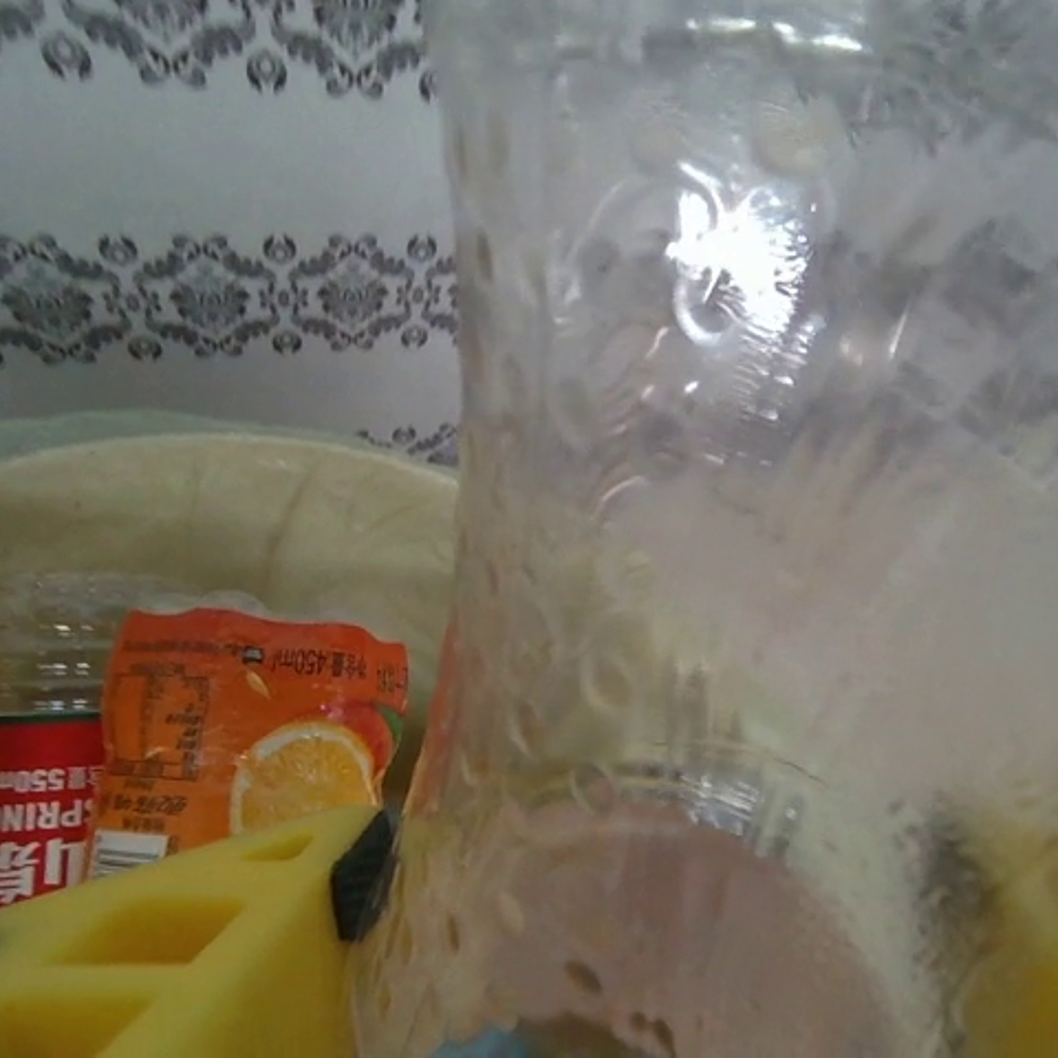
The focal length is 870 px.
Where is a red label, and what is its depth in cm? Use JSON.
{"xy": [47, 759], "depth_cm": 19.3}
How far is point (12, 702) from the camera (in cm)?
19.7
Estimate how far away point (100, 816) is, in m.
0.17
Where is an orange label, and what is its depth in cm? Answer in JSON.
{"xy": [250, 721], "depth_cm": 17.5}
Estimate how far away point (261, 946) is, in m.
0.06
